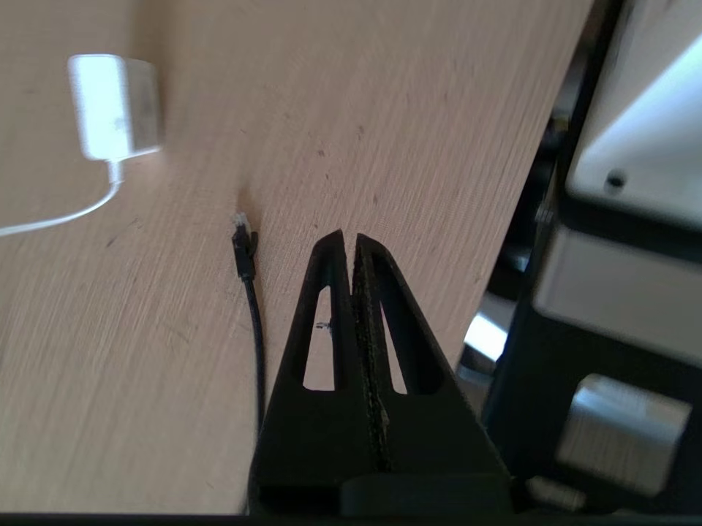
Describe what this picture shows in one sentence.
A black two-fingered gripper points over a light wooden surface where a white adapter with a white cord and a black cable with a clear plug lie, with blurry metal and black equipment on the right.
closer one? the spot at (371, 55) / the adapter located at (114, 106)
the adapter located at (114, 106)
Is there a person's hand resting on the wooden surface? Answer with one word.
No
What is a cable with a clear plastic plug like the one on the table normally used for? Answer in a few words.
Connecting devices to a network
